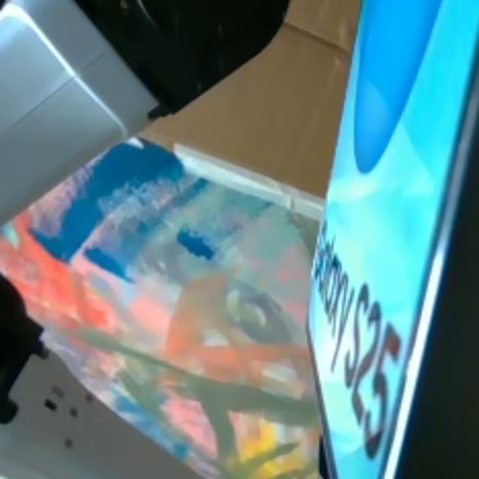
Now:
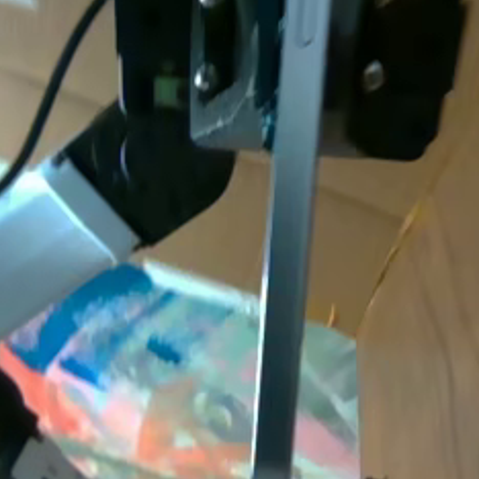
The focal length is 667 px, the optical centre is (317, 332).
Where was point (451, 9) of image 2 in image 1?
moved
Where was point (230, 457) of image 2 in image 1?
[262, 358]
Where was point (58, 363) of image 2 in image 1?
[83, 252]
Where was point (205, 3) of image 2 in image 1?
out of view
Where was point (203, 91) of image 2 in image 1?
out of view
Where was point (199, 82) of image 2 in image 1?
out of view
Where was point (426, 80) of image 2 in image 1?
moved
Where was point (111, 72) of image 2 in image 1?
out of view
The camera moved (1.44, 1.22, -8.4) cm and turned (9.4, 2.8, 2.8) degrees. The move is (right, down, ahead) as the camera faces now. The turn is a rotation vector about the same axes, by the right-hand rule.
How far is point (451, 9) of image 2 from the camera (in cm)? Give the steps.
Match in image 1: it moved, so can't triangulate
Estimated depth ≈ 19.1 cm
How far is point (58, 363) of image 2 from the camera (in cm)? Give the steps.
Match in image 1: (83, 252)
Lens distortion: small
Without the rotation = (83, 252) rotated by (-9.4, -2.8, -2.8) degrees = (46, 374)
Shift in x = 46 − 58 = -12 px
Pixels from centre = 46 − 317 = -271 px
Depth = (focal length × move right − pixels from centre × move ahead) ÷ shift = (667 × 1.44 − (-271) × (-8.4)) ÷ (-12) = (960.48 − 2276.4) ÷ (-12) = -1315.92 ÷ (-12) = 109.7 cm
